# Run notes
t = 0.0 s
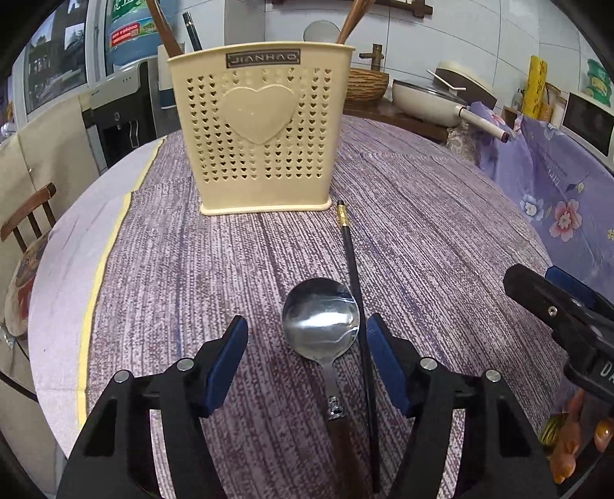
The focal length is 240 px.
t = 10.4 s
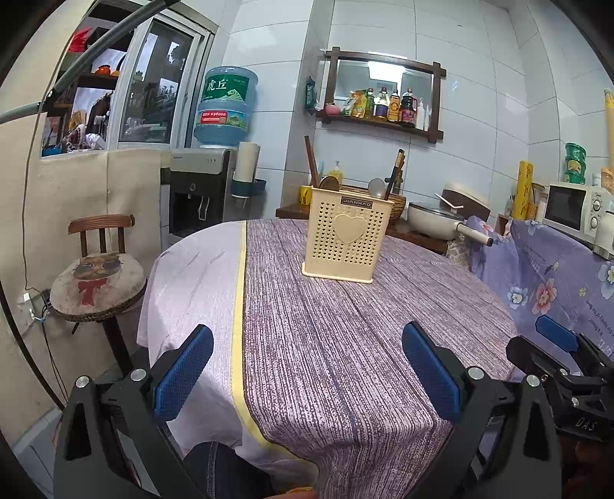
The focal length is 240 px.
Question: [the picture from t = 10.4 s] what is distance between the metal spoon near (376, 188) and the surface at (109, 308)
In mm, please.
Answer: 623

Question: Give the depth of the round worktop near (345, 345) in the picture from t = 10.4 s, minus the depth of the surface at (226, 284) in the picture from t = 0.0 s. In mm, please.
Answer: 94

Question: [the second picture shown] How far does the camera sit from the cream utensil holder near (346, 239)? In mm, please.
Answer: 390

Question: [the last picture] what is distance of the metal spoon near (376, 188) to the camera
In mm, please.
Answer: 415

